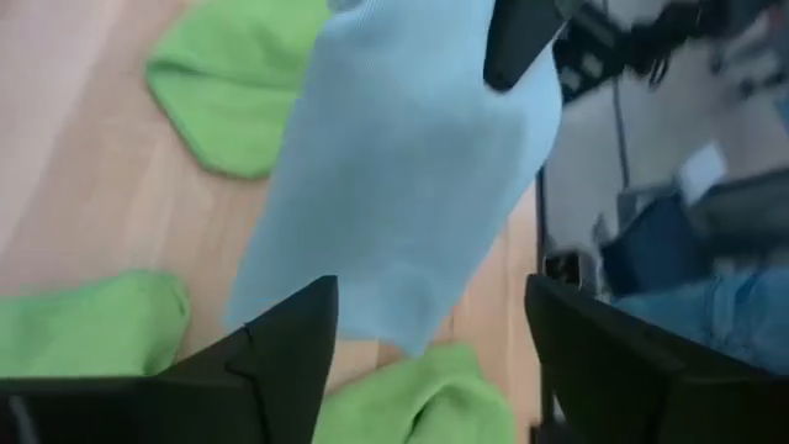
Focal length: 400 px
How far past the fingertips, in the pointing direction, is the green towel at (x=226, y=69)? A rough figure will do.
23 cm
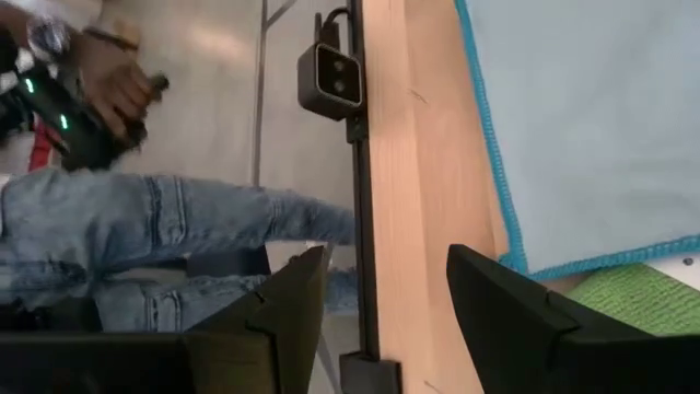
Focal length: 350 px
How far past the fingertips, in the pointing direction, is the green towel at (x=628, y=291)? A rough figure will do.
3 cm
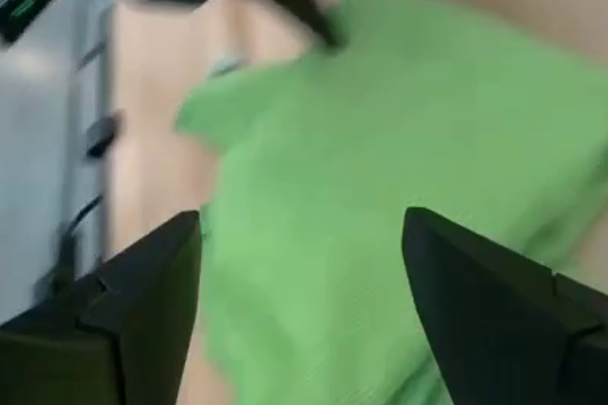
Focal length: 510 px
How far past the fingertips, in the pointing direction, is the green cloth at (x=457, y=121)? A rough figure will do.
13 cm
